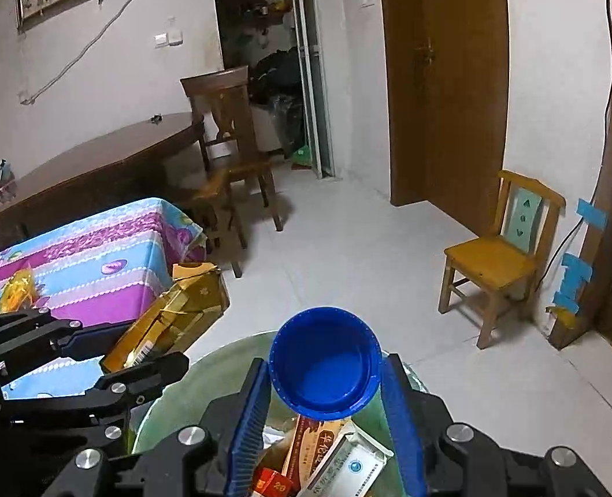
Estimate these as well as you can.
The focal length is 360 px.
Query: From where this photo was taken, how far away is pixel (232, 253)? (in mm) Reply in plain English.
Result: Depth: 1779 mm.
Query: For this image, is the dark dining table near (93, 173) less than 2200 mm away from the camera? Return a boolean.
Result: true
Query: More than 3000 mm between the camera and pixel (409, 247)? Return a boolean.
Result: false
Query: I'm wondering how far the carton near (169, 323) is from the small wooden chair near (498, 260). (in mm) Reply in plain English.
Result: Estimated: 1119 mm.
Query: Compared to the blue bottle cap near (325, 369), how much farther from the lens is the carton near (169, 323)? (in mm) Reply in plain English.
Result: The carton near (169, 323) sits 32 mm further back.
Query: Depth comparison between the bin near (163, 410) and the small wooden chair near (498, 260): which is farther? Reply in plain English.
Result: Probably the small wooden chair.
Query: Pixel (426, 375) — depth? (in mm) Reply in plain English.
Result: Its depth is about 1008 mm.
